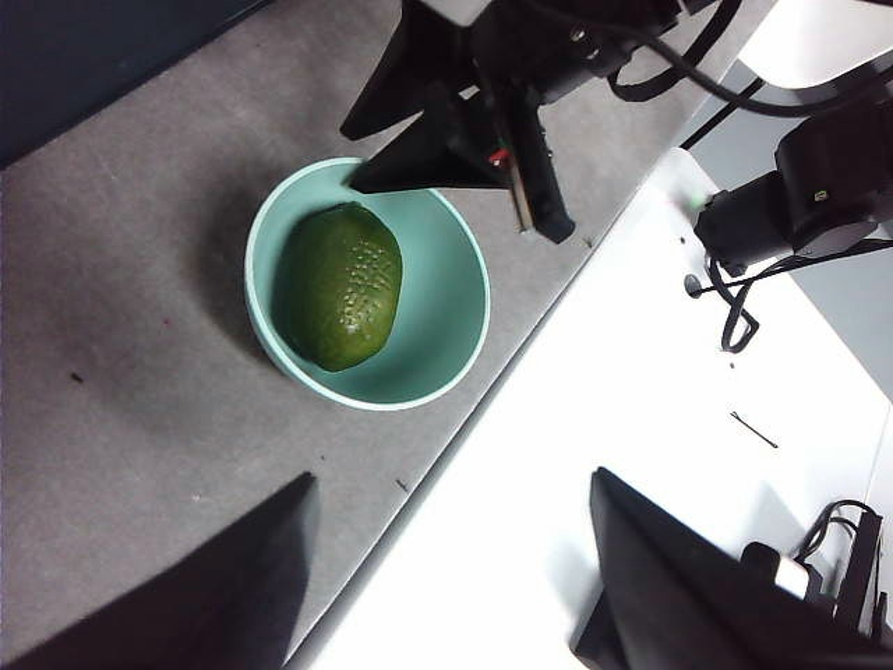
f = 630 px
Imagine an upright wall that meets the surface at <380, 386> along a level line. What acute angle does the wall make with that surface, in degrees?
approx. 25°
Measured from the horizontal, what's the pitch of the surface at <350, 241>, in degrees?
approx. 19°
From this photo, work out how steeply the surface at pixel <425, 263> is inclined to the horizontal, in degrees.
approx. 64°
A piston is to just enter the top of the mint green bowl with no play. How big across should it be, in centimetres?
approx. 11 cm
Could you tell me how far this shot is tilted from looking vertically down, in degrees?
approx. 32°
